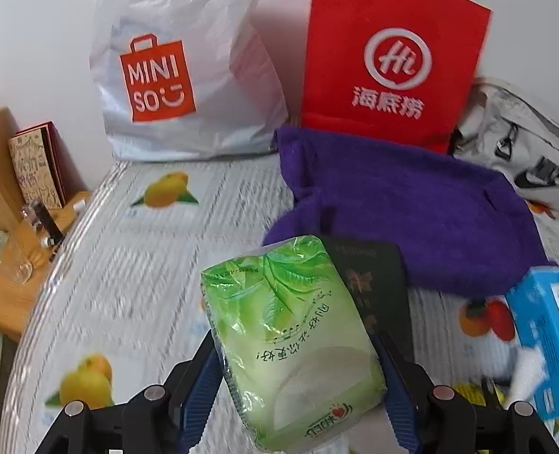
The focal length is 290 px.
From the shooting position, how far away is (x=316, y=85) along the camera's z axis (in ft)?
1.150

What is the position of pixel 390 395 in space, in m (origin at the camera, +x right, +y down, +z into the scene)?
(0.037, 0.056, 0.080)

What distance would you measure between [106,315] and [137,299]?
0.036m

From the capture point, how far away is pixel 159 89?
0.271 m

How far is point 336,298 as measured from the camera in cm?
10.6

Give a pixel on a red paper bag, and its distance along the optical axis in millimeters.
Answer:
(393, 57), 297 millimeters

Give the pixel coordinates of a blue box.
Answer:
[558,336]

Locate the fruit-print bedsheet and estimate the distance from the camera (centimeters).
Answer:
(138, 265), 26.3 centimeters

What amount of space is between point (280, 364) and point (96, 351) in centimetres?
20.4

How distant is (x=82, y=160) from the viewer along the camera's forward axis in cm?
56.0

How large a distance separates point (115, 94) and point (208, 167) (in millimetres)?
161

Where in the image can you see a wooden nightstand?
(20, 284)

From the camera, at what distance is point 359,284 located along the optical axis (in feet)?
0.614

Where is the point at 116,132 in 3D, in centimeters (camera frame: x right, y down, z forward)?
(-22.6, -13.6, 34.4)

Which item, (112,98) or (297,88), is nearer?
(112,98)

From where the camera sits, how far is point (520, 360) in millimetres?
172

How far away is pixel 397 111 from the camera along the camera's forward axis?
13.85 inches

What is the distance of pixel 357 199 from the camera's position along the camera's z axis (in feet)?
1.092

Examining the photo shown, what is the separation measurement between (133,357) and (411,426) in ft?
0.715

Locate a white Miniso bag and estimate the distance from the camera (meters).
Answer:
(180, 52), 0.240 meters

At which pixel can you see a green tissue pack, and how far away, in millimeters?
(294, 340), 94 millimeters

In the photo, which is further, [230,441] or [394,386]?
[230,441]

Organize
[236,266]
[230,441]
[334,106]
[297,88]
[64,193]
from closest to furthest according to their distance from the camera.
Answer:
1. [236,266]
2. [230,441]
3. [334,106]
4. [297,88]
5. [64,193]
